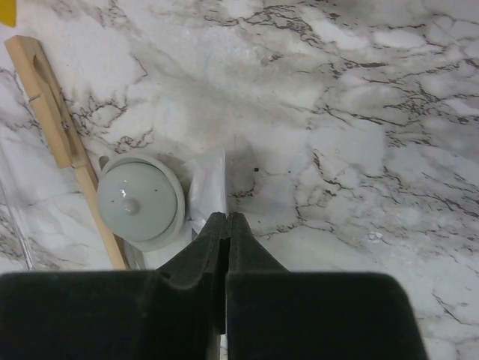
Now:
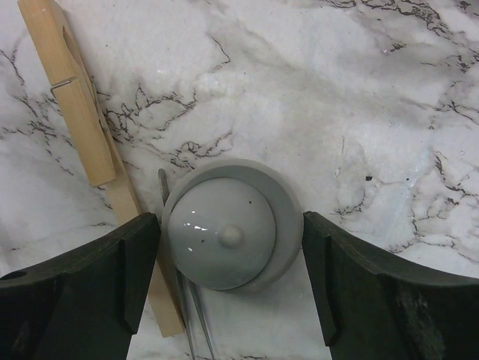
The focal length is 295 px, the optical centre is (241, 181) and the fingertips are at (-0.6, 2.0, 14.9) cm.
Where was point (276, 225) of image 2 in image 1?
[176, 198]
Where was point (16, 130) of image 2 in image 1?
[22, 125]
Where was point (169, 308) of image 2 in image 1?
[115, 250]
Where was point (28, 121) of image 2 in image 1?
[28, 119]
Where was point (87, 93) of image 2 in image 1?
[52, 103]
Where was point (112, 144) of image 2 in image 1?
[74, 138]
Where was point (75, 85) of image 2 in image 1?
[42, 98]
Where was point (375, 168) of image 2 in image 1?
[261, 161]
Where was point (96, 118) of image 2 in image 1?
[58, 122]
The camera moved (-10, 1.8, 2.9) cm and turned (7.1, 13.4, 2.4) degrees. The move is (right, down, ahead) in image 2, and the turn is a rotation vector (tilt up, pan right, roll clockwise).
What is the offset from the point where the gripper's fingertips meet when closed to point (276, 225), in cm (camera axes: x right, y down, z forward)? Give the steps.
Same point in image 1: (176, 198)
Lens distortion: small
With the camera's turn undone = (176, 198) rotated by (-7.1, -13.4, -2.4) degrees = (98, 243)
Shift in x = 98 - 276 = -178 px
Pixels from centre = 98 - 241 = -143 px
Depth = (focal length * move right - pixels from centre * move ahead) / shift = (295 * (-10) - (-143) * 2.9) / (-178) = (-2950 - (-414.7)) / (-178) = -2535.3 / (-178) = 14.2 cm
Right of the camera = (x - centre x) * depth / focal length = (276 - 241) * 14.2 / 295 = 1.7 cm
Down from the camera = (y - centre y) * depth / focal length = (225 - 181) * 14.2 / 295 = 2.1 cm
From the fingertips = (right, down, depth) - fingertips = (1.7, 2.1, 14.2) - (-0.6, 2.0, 14.9) = (2.3, 0.1, -0.7) cm
Between the fingers? maybe
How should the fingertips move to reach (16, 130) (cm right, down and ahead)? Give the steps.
Same point in image 1: (22, 125)
Lens distortion: small
With the camera's turn undone = (22, 125) rotated by (-7.1, -13.4, -2.4) degrees = (-107, 166)
Shift in x = -107 - 16 = -123 px
Pixels from centre = -107 - 241 = -348 px
Depth = (focal length * move right - pixels from centre * move ahead) / shift = (295 * (-10) - (-348) * 2.9) / (-123) = (-2950 - (-1009.2)) / (-123) = -1940.8 / (-123) = 15.8 cm
Right of the camera ~ -12.3 cm
Down from the camera ~ -2.8 cm
From the fingertips = (right, down, depth) - fingertips = (-12.3, -2.8, 15.8) - (-0.6, 2.0, 14.9) = (-11.7, -4.8, 0.9) cm
Between the fingers? no
